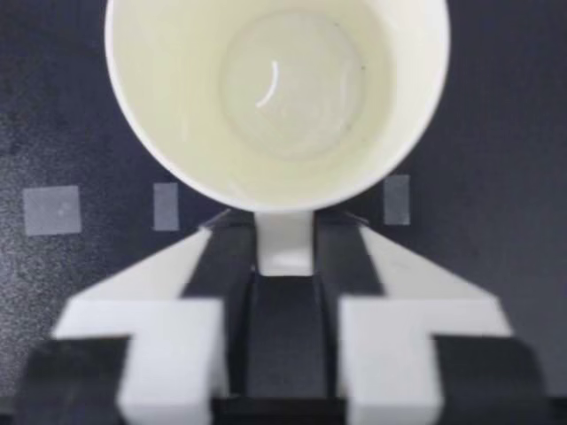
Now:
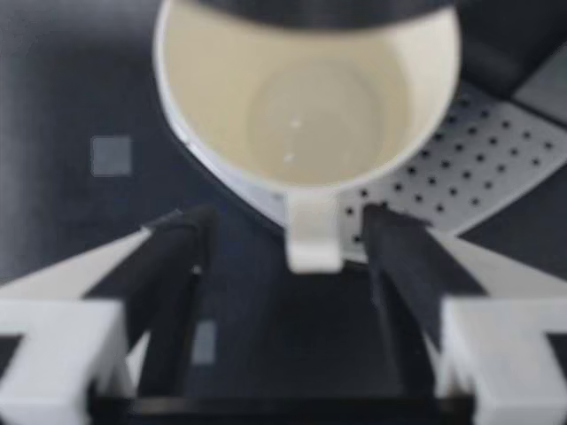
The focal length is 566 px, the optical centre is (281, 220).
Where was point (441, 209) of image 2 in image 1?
out of view
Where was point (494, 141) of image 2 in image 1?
out of view
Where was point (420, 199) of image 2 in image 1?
out of view
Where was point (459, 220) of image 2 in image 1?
out of view
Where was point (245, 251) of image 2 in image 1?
out of view
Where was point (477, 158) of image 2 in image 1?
out of view
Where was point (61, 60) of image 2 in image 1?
out of view
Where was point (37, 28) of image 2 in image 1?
out of view
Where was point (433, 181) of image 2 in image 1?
out of view
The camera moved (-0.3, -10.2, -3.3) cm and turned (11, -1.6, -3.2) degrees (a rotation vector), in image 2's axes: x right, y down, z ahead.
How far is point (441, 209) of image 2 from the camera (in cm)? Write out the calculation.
Match in image 1: out of view, so can't triangulate
Depth by eye ≈ 22.5 cm
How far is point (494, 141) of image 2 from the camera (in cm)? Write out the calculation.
Match in image 1: out of view, so can't triangulate
Depth by eye ≈ 22.5 cm
